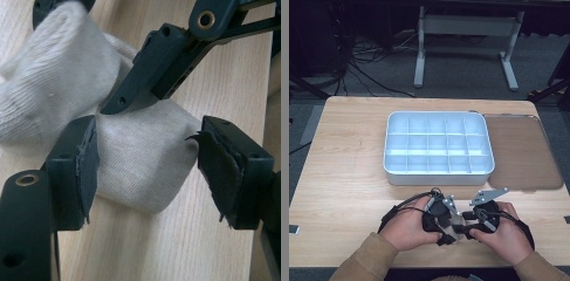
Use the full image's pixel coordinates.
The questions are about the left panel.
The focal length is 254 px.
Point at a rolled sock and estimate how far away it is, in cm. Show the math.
Position in the image: (139, 158)
Endpoints: (15, 54), (177, 192)
Size in the image = √((177 − 15)² + (192 − 54)²) = 213 px
Physical size ≈ 7.7 cm
Depth = focal length × physical size / size in the image = 254 × 7.7 / 213 = 9.2 cm
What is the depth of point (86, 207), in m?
0.069
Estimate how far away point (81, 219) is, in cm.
6.8
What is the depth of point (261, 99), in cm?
14.8
